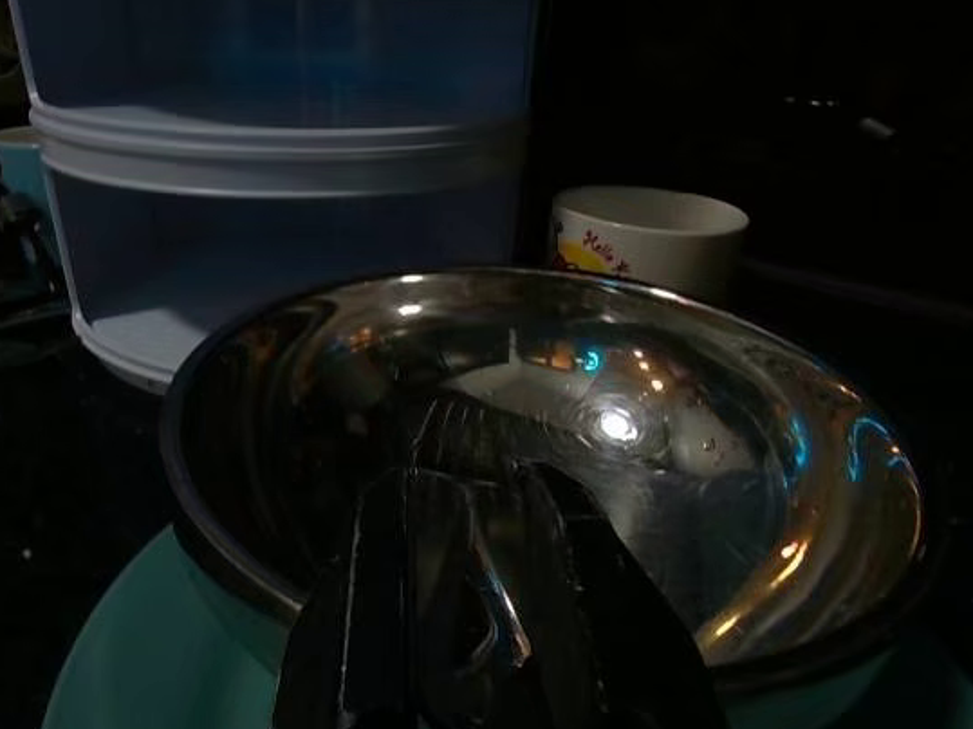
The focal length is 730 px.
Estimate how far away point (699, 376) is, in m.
0.218
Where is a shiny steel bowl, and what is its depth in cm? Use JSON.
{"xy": [755, 484], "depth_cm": 19.4}
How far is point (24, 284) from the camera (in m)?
0.443
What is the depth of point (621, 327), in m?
0.234
